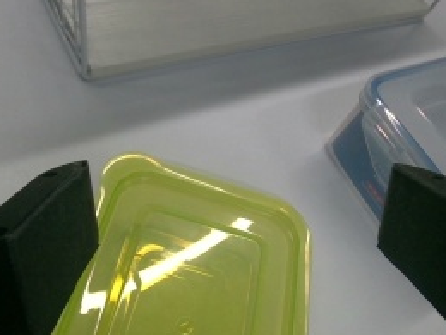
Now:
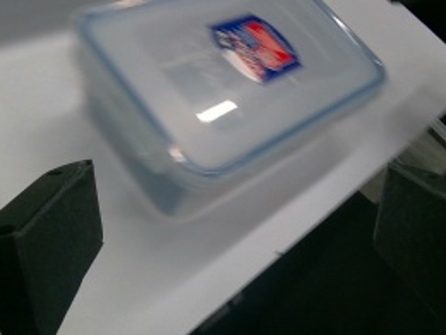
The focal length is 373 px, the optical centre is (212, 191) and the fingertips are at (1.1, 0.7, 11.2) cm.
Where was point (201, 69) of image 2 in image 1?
out of view
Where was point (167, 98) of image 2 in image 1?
out of view
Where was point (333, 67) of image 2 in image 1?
out of view
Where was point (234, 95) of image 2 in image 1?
out of view
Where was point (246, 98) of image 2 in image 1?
out of view
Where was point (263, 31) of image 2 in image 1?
out of view
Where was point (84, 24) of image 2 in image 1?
[374, 87]
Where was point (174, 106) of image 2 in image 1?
out of view
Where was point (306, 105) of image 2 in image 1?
out of view
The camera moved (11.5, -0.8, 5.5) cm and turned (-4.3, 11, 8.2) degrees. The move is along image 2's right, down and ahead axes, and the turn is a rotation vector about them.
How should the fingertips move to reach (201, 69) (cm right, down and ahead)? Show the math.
Match in image 1: out of view, so can't triangulate
Depth ≈ 20.4 cm
Right of the camera = (x − centre x) × depth ÷ focal length = (201 − 212) × 20.4 ÷ 373 = -0.6 cm
Down from the camera = (y − centre y) × depth ÷ focal length = (69 − 191) × 20.4 ÷ 373 = -6.7 cm
From the fingertips = (right, down, depth) − fingertips = (-0.6, -6.7, 20.4) − (1.1, 0.7, 11.2) = (-1.7, -7.4, 9.2) cm
Is that point where the fingertips would close? no
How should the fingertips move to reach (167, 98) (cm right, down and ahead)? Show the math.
Match in image 1: out of view, so can't triangulate
Depth ≈ 18.8 cm
Right of the camera = (x − centre x) × depth ÷ focal length = (167 − 212) × 18.8 ÷ 373 = -2.3 cm
Down from the camera = (y − centre y) × depth ÷ focal length = (98 − 191) × 18.8 ÷ 373 = -4.7 cm
From the fingertips = (right, down, depth) − fingertips = (-2.3, -4.7, 18.8) − (1.1, 0.7, 11.2) = (-3.4, -5.4, 7.6) cm
Is that point where the fingertips would close? no
